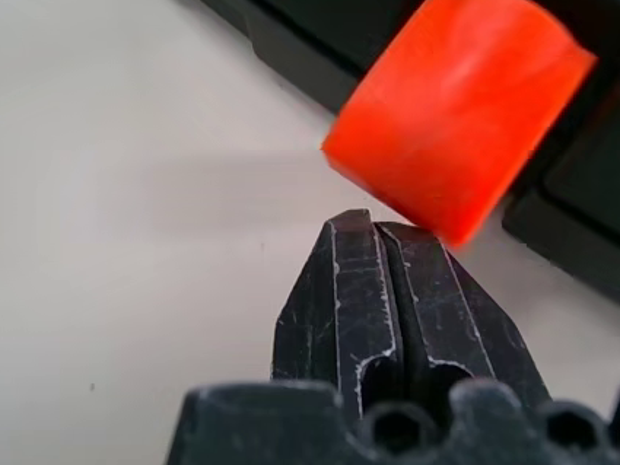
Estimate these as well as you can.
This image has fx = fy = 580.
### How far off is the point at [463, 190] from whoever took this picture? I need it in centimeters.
8.2 cm

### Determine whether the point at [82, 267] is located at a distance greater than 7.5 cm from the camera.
Yes

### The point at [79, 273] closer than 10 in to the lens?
Yes

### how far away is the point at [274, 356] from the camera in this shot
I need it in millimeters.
68 mm

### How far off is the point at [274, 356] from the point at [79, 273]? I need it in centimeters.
7.9 cm

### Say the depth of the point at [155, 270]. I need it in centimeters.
13.2 cm

